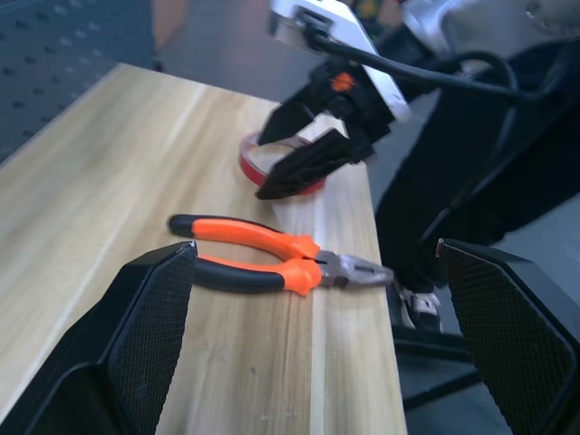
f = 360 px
### If you measured from the camera, would the surface at (175, 140) or the surface at (110, 19) be closer?
The surface at (175, 140).

### Tell me how much more distant the surface at (411, 312) is than the surface at (478, 356). Report lengths in inches.
37.7 inches.

### From where the camera stands, is the surface at (310, 309) or the surface at (248, 185) closer?
The surface at (310, 309).

### Distance of the surface at (47, 246) from the lens, in inches?
9.0 inches.

### Based on this photo, what's the distance between the surface at (411, 312) and the surface at (47, 246), in inches?
39.2 inches.

